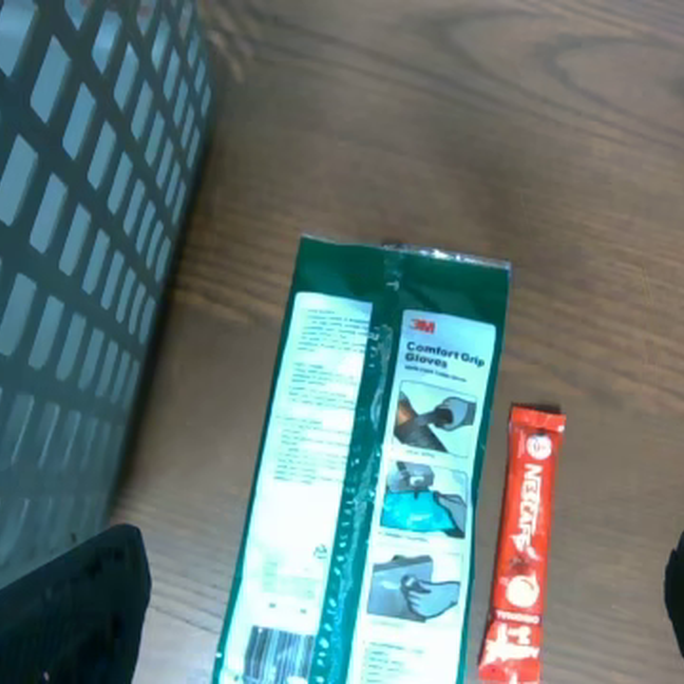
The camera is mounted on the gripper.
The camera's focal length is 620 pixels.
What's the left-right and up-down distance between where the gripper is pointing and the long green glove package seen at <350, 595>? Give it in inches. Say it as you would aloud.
left: one inch / down: eight inches
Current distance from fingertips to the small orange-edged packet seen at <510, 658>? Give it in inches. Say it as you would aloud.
twelve inches
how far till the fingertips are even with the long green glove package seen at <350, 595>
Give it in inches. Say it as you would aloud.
seven inches
